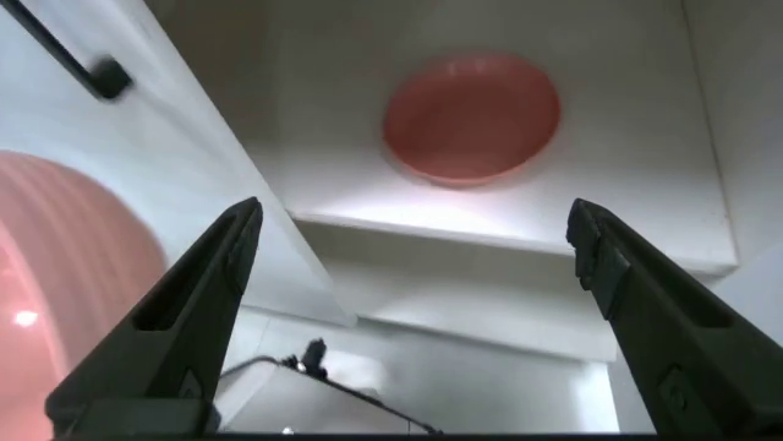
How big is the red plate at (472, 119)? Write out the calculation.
Actual size ≈ 15.7 cm
Edges: (384, 123), (560, 116)
Size in the image = √((560 − 384)² + (123 − 116)²) = 176 px
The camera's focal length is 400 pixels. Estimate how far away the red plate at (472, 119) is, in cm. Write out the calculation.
Distance from the camera = focal length × actual size / size in the image = 400 × 15.7 / 176 = 35.7 cm
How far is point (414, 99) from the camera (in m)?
0.389
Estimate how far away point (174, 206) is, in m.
0.387
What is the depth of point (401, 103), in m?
0.390
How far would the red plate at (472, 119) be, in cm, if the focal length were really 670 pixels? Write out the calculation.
Distance from the camera = focal length × actual size / size in the image = 670 × 15.7 / 176 = 59.8 cm
